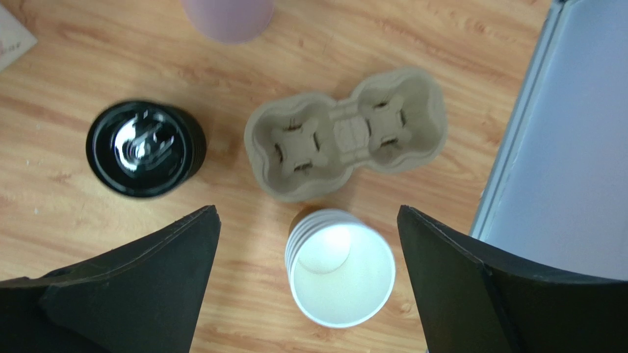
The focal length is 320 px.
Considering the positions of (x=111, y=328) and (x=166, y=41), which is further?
(x=166, y=41)

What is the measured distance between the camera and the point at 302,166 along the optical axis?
36.5 cm

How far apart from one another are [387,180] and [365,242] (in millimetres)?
143

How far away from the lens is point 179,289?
103mm

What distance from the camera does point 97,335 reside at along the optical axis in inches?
2.60

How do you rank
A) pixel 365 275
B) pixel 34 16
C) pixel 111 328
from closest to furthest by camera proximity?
pixel 111 328, pixel 365 275, pixel 34 16

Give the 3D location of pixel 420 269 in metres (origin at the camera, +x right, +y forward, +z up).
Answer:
(0.041, 0.119, -0.035)

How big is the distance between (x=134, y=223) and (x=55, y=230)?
0.276 ft

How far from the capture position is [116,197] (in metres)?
0.363

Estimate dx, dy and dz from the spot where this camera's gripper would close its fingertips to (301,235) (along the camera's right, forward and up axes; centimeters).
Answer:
(-0.6, 12.3, -3.4)

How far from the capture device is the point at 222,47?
1.203ft

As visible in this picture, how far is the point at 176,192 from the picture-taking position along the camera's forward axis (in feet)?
1.222

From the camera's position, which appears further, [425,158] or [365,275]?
[425,158]

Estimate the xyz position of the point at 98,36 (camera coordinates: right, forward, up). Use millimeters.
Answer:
(-233, 345, 153)

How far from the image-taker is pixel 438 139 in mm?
344

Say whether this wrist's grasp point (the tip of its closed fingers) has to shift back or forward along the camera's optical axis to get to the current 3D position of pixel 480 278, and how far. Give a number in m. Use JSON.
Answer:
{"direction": "back", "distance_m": 0.073}

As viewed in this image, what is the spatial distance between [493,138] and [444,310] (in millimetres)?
406

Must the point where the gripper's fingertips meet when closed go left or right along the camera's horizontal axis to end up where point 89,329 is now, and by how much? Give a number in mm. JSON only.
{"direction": "left", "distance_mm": 44}

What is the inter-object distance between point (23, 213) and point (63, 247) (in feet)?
0.181

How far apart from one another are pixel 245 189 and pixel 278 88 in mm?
129

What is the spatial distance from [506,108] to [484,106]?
33 mm

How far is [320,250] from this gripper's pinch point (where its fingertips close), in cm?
20.1

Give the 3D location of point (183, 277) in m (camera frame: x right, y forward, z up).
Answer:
(-0.042, 0.106, -0.034)

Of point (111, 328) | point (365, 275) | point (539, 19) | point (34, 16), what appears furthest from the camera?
point (539, 19)

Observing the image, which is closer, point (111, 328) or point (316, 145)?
point (111, 328)

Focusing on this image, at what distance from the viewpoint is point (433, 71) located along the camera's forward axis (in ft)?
1.345

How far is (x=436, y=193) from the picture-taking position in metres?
0.425
